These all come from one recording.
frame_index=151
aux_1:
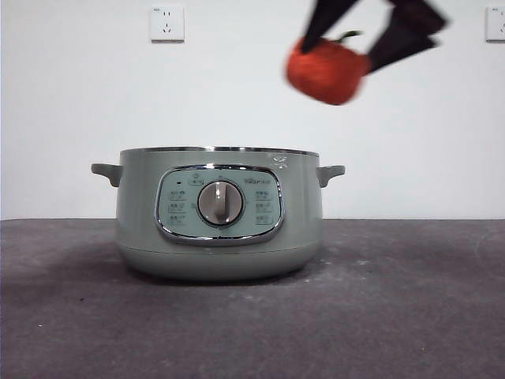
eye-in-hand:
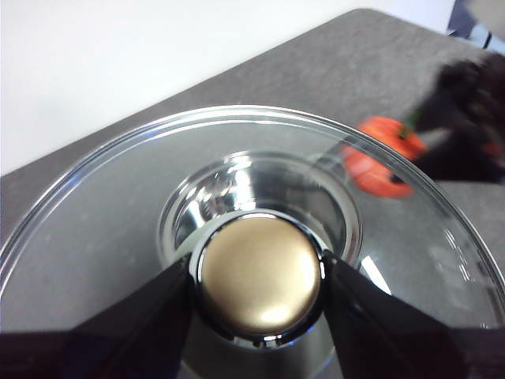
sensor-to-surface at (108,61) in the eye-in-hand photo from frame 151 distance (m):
0.710
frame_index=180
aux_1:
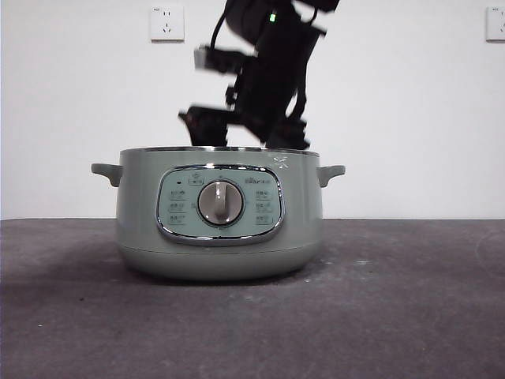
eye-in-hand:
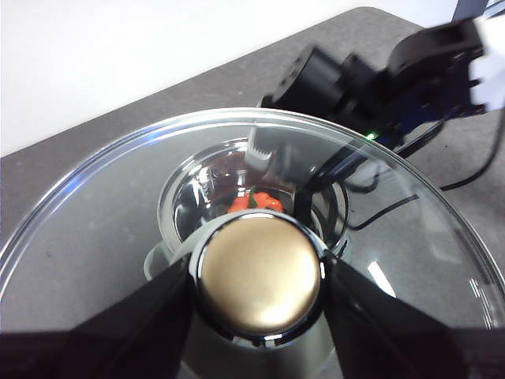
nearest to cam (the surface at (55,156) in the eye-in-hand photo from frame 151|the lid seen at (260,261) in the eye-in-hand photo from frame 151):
lid seen at (260,261) in the eye-in-hand photo from frame 151
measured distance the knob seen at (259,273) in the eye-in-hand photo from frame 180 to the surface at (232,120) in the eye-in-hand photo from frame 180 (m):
0.111
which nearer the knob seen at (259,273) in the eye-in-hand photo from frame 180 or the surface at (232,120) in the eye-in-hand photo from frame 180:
knob seen at (259,273) in the eye-in-hand photo from frame 180
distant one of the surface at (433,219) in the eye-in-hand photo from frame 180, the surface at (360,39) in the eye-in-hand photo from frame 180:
surface at (360,39) in the eye-in-hand photo from frame 180
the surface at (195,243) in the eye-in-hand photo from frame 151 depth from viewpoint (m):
0.128
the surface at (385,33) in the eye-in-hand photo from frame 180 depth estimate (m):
0.998
